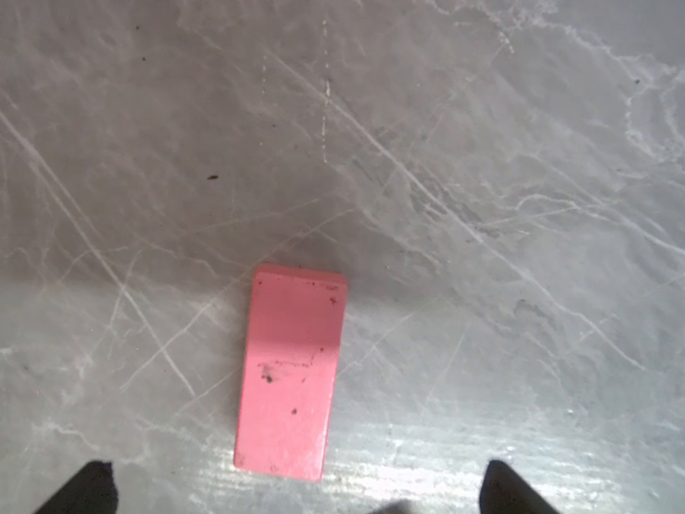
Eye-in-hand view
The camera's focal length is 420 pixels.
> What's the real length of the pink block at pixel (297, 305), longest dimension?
6.2 cm
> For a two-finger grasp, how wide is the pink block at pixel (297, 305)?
2.8 cm
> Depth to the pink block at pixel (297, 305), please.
12.7 cm
